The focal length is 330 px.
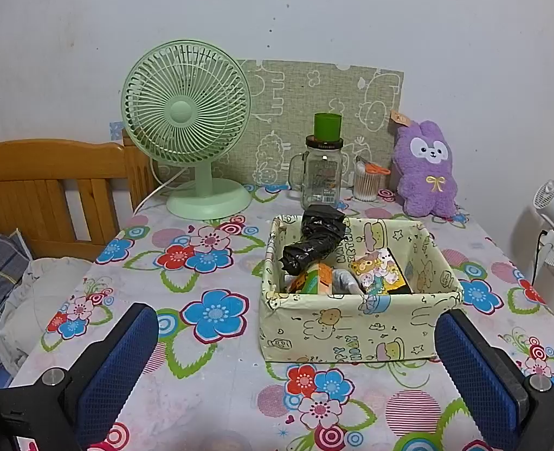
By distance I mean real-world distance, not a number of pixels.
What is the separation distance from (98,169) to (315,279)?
2.144 ft

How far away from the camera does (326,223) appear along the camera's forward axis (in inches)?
14.89

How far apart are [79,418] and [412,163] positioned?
69.5 centimetres

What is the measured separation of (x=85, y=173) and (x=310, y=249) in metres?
0.675

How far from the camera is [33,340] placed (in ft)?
1.409

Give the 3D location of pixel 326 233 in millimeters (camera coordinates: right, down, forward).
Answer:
(55, 9, 366)

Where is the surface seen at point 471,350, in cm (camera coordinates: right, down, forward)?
(5.6, 3.7, 8.0)

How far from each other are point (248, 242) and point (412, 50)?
54.9 centimetres

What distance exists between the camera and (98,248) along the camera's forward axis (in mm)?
851

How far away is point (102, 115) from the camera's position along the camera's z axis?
2.316 feet

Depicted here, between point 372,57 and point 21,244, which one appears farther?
point 21,244

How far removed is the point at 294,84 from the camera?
681 millimetres

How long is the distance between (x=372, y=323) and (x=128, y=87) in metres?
0.491

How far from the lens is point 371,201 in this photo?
705 mm

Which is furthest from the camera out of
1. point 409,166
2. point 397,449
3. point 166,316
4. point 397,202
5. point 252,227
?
point 397,202

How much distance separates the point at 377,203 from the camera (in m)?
0.699

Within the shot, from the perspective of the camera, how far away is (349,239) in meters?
0.423

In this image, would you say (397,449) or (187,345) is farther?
(187,345)

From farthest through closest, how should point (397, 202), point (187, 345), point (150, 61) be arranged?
1. point (397, 202)
2. point (150, 61)
3. point (187, 345)

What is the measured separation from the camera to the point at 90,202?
788mm

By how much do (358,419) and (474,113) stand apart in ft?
2.428

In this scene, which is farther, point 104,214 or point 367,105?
point 104,214

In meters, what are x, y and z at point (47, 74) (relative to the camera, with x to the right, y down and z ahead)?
(-0.602, -0.379, 0.649)
